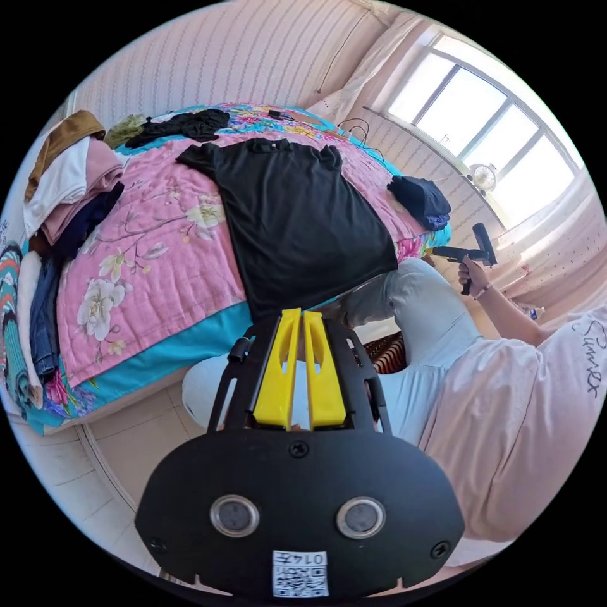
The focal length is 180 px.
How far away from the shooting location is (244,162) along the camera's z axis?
1.665 ft

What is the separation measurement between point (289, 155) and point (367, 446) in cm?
91.8

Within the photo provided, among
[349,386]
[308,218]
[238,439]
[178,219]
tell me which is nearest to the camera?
[238,439]

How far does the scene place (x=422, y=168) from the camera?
1297mm

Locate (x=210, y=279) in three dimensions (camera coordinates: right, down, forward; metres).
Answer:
(-0.191, -0.061, 0.325)

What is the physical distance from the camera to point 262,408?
62mm

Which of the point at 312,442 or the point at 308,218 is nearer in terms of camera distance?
the point at 312,442

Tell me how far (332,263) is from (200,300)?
0.327m

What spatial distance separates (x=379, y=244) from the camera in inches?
21.32

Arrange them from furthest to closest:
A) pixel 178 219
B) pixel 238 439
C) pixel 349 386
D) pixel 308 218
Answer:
pixel 308 218, pixel 178 219, pixel 349 386, pixel 238 439

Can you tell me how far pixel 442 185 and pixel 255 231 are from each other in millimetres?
2069

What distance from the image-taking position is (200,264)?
12.80 inches

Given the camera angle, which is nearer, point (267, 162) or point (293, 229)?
point (293, 229)

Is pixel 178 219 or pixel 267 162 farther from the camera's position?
pixel 267 162

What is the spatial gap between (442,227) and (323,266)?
0.870 m

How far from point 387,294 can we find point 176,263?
0.678 m

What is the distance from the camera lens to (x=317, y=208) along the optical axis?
498 mm

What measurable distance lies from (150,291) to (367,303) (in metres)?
0.782

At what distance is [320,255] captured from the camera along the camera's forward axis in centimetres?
43.7

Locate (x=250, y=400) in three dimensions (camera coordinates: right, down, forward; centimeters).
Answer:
(-2.2, 3.6, 6.4)

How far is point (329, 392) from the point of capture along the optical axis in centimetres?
6.9

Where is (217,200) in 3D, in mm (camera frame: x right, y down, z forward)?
(-237, -292, 393)

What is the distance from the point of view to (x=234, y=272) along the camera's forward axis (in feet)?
1.153
